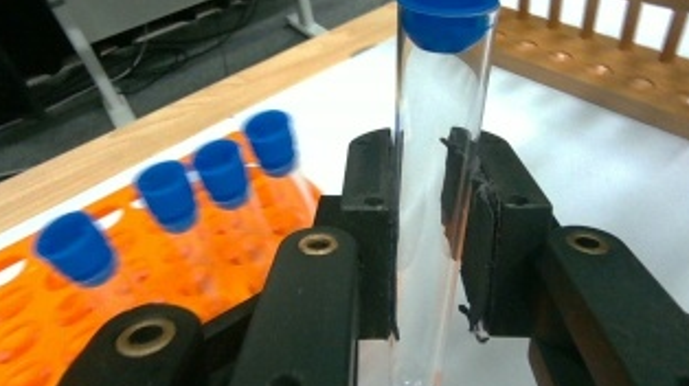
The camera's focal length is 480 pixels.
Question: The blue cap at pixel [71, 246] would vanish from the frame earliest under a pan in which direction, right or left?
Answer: right

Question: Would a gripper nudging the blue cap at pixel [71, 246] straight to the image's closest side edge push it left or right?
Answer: left

